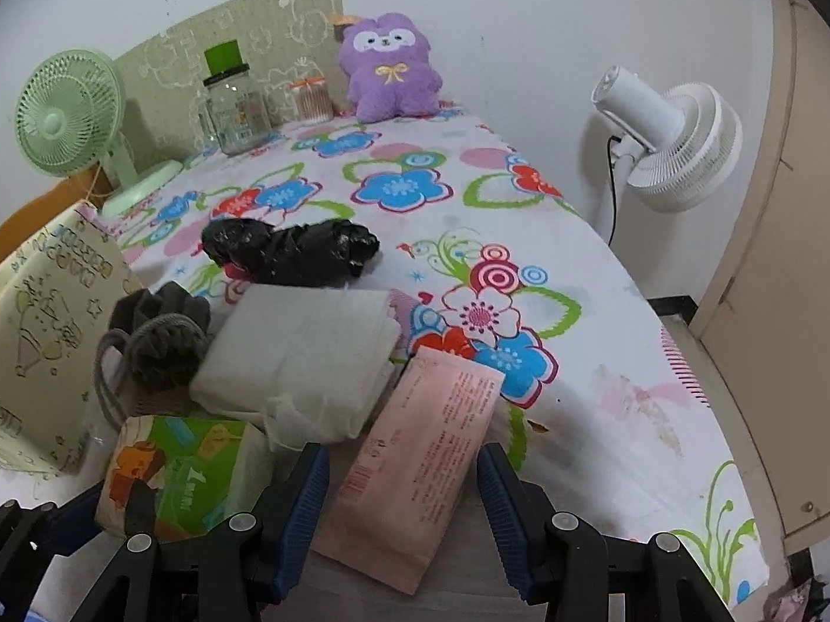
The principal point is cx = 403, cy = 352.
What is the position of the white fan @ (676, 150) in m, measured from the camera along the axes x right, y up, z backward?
(0.445, 0.339, -0.381)
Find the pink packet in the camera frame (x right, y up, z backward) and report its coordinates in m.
(-0.005, -0.054, -0.113)
